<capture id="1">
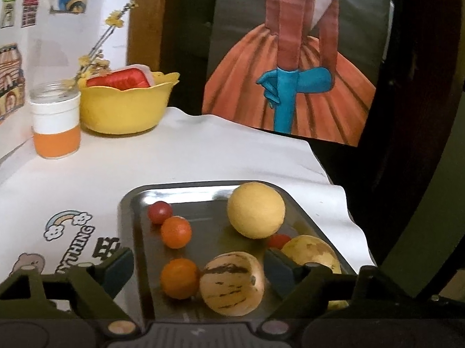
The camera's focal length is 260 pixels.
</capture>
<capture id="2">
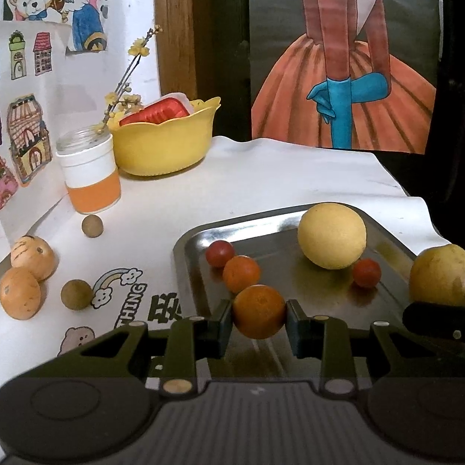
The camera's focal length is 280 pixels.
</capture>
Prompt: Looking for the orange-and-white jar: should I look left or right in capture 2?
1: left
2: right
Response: 1

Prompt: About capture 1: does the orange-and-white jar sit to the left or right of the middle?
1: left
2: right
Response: 1

